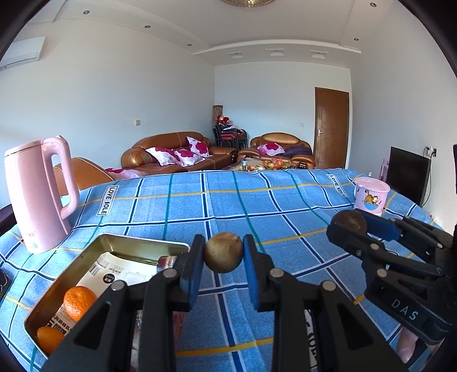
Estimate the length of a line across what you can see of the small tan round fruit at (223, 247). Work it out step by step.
True size ≈ 2.7 cm
Edges: (222, 273), (224, 231)
Size in pixels = √((224 − 222)² + (273 − 231)²) = 42 px
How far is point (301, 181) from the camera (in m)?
0.422
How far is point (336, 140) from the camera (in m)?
3.384
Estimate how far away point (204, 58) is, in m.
3.231
